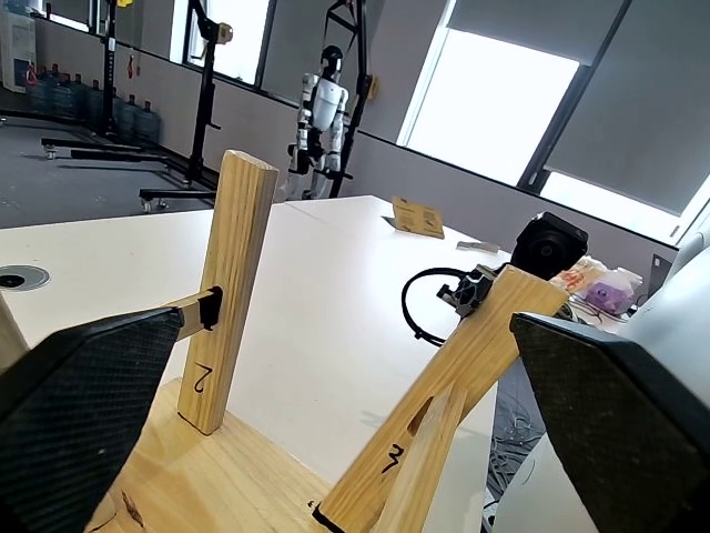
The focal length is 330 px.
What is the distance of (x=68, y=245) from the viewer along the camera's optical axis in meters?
0.463

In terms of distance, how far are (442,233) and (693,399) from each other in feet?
3.975

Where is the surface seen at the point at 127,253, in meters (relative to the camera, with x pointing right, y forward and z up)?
(-0.331, 0.492, 0.054)

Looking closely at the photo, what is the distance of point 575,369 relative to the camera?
7.1 cm

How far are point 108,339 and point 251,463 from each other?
231 mm

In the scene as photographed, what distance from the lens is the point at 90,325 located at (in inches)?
2.62

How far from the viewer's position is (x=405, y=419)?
0.694 feet

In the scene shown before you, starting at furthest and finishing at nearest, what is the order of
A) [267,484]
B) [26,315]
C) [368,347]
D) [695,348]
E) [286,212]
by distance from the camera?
1. [286,212]
2. [368,347]
3. [26,315]
4. [267,484]
5. [695,348]

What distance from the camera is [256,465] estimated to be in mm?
260

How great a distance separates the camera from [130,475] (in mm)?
225

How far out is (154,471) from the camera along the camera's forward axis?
0.232 metres

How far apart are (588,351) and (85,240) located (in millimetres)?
611

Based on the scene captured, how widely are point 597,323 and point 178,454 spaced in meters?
1.034

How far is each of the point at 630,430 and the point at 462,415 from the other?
0.486 ft

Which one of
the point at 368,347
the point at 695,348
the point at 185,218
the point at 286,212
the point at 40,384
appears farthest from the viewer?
the point at 286,212

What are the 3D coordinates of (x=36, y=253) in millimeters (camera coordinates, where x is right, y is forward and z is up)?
(-406, 427, 47)

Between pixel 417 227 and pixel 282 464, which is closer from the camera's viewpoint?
pixel 282 464

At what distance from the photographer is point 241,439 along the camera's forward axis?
274 millimetres

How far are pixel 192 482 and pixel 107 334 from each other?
21.7 cm

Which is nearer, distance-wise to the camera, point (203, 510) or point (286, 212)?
point (203, 510)

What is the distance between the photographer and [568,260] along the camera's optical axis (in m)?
0.235

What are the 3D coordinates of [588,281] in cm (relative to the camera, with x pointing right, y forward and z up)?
(71.4, 103.2, 2.7)

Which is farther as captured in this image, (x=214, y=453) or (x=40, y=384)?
(x=214, y=453)
